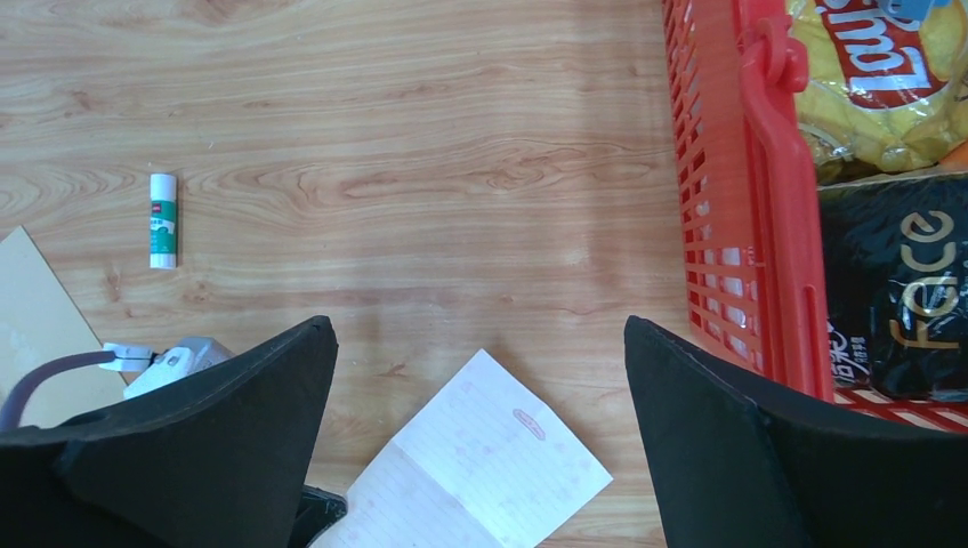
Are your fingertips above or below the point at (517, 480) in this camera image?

above

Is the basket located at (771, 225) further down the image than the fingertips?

no

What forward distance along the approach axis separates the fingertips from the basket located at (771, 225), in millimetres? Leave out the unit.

32

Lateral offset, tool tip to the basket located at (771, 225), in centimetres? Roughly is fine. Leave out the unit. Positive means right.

10

